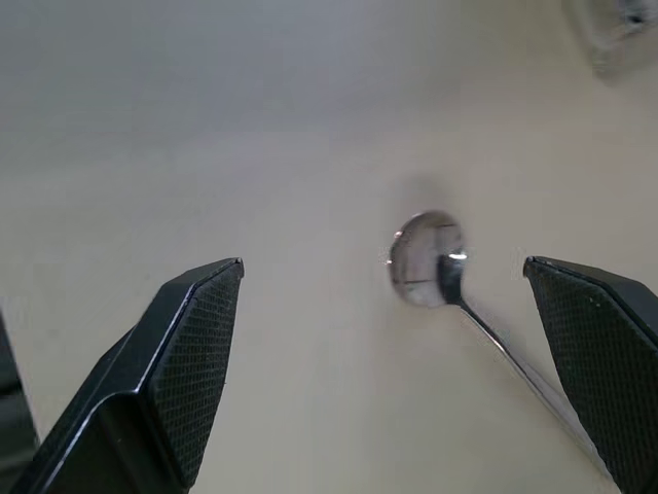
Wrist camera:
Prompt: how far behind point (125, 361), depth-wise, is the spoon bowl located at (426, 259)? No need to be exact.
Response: 14 cm.

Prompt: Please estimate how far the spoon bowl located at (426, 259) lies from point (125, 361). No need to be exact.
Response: 16 cm.

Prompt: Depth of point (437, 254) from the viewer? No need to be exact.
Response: 20 cm.

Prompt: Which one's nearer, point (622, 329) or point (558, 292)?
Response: Point (622, 329).

